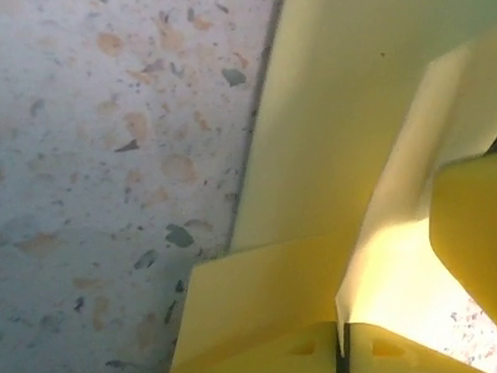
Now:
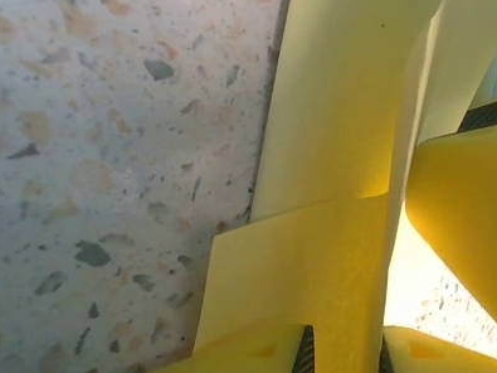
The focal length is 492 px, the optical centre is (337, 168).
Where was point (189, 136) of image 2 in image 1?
[261, 134]
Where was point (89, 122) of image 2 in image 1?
[182, 121]
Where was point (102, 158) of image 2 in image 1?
[191, 151]
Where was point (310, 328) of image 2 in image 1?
moved
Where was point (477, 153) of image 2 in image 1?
moved
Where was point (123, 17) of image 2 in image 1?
[209, 31]
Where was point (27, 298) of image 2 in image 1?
[131, 269]
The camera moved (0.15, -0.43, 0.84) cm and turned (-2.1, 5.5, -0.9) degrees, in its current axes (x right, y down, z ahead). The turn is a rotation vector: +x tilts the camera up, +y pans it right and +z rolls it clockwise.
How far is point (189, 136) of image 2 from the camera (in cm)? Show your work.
Same point in image 1: (261, 134)
Lens distortion: small
Without the rotation = (261, 134) rotated by (2.1, -5.5, 0.9) degrees = (212, 113)
Shift in x = 212 - 189 = 23 px
Pixels from centre = 212 - 337 = -125 px
Depth = (focal length · move right - pixels from centre · move ahead) / shift = (492 · 0.15 - (-125) · 0.84) / 23 = (73.8 - (-105)) / 23 = 178.8 / 23 = 7.8 cm
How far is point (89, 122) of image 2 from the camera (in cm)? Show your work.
Same point in image 1: (182, 121)
Lens distortion: small
Without the rotation = (182, 121) rotated by (2.1, -5.5, 0.9) degrees = (128, 98)
Shift in x = 128 - 89 = 39 px
Pixels from centre = 128 - 337 = -209 px
Depth = (focal length · move right - pixels from centre · move ahead) / shift = (492 · 0.15 - (-209) · 0.84) / 39 = (73.8 - (-175.56)) / 39 = 249.36 / 39 = 6.4 cm
